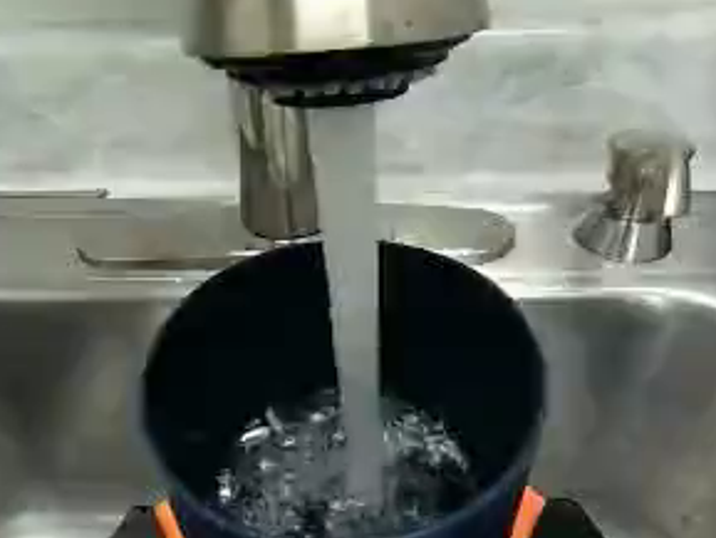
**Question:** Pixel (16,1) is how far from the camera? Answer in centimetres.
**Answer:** Close to 40.2 centimetres.

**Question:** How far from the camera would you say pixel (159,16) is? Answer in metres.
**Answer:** Its depth is about 0.405 metres.

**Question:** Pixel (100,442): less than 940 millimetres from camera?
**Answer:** yes

